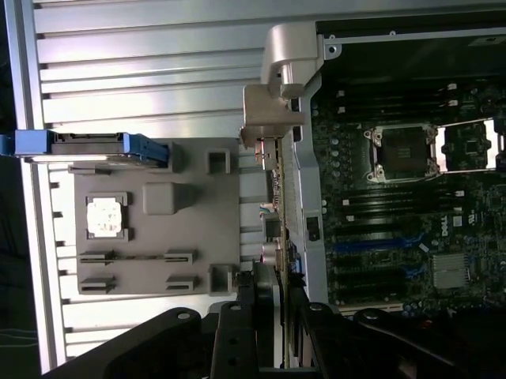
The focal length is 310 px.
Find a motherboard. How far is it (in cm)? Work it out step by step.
Pixel: (408, 153)
Opposite edges: (408, 83), (411, 315)
Span in pixels = √((411 − 408)² + (315 − 83)²) = 232 px
True span ≈ 30.4 cm
Depth = focal length × true span ÷ span in pixels = 310 × 30.4 ÷ 232 = 40.6 cm
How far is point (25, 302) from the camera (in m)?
1.251
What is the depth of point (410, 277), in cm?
40.3
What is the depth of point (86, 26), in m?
0.414
